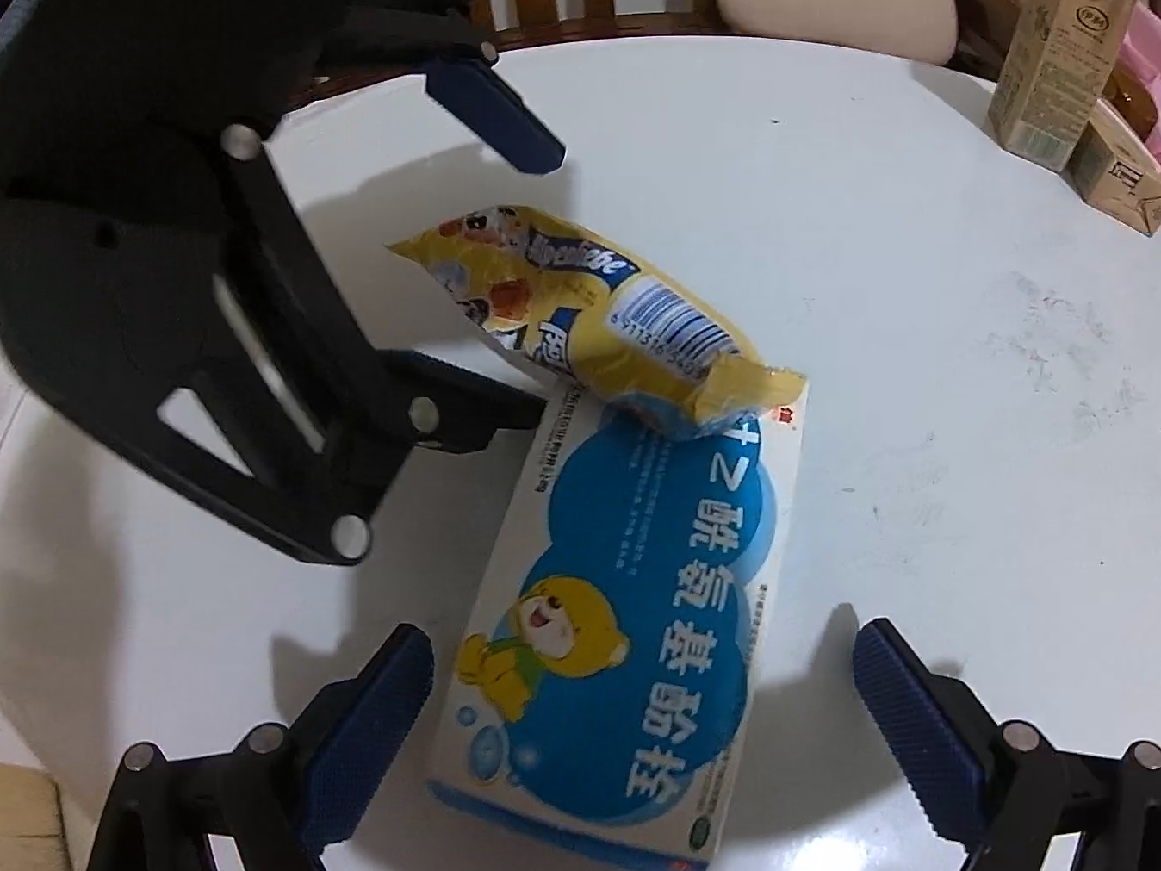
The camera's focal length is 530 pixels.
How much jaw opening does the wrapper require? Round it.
About 3 cm.
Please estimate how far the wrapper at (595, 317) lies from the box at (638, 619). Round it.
About 6 cm.
